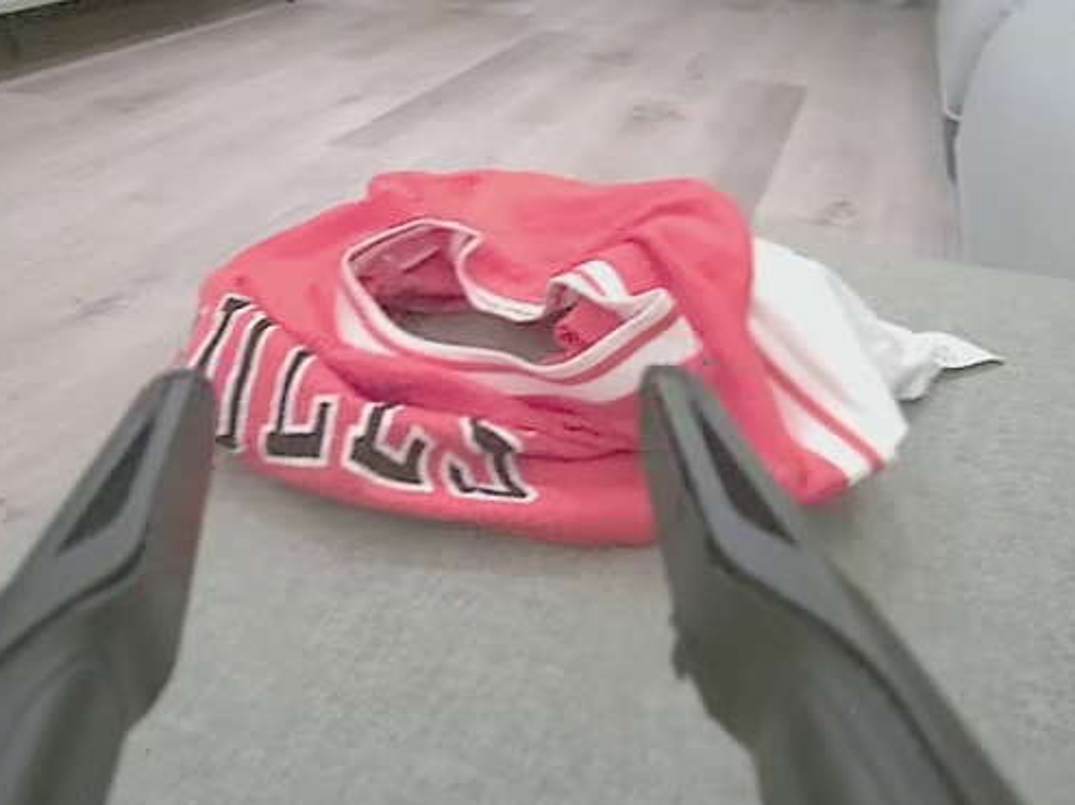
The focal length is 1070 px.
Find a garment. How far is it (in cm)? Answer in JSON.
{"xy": [429, 427], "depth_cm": 29.5}
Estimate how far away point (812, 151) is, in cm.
193.6
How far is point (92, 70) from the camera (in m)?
2.254
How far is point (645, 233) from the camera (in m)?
0.322
